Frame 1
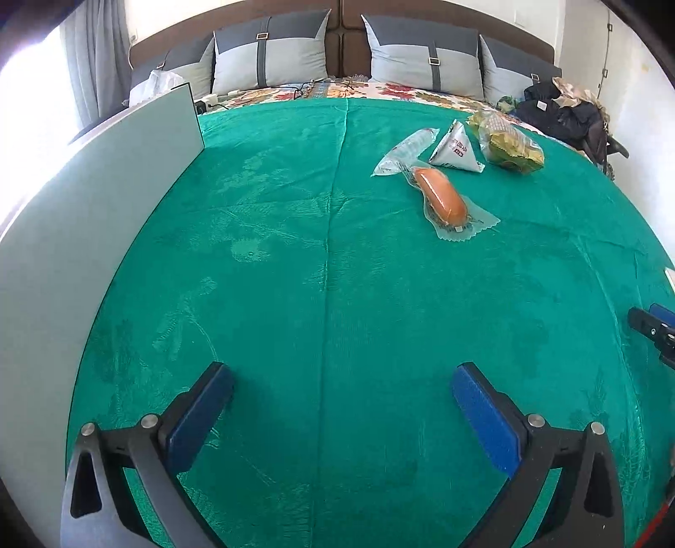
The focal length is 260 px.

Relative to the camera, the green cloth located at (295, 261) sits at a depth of 15.0 cm.
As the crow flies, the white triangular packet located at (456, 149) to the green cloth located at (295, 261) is 19.0 cm.
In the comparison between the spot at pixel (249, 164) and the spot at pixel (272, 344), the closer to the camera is the spot at pixel (272, 344).
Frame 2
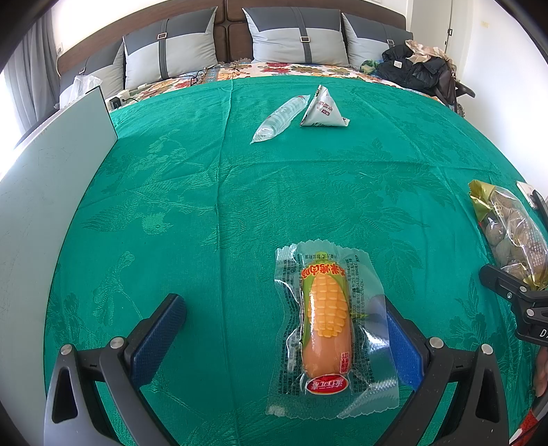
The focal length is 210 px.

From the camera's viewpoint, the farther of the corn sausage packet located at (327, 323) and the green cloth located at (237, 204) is the green cloth.
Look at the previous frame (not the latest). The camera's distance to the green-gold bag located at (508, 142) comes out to 20.0 cm.
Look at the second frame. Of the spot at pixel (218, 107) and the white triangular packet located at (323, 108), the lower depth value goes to the white triangular packet located at (323, 108).
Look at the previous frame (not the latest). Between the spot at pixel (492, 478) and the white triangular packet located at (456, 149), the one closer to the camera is the spot at pixel (492, 478).
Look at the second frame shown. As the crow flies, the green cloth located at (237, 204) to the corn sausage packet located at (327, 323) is 10.4 cm.
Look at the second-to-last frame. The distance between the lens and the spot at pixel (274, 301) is 13.4 cm.
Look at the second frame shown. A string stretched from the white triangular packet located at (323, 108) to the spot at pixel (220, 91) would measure 23.6 cm.
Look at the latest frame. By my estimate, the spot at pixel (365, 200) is 15.7 cm from the camera.
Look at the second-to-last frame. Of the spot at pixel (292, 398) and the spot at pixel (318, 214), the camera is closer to the spot at pixel (292, 398).
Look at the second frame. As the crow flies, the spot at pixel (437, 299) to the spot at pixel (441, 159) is 20.8 cm.
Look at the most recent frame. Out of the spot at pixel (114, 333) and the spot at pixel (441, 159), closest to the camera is the spot at pixel (114, 333).
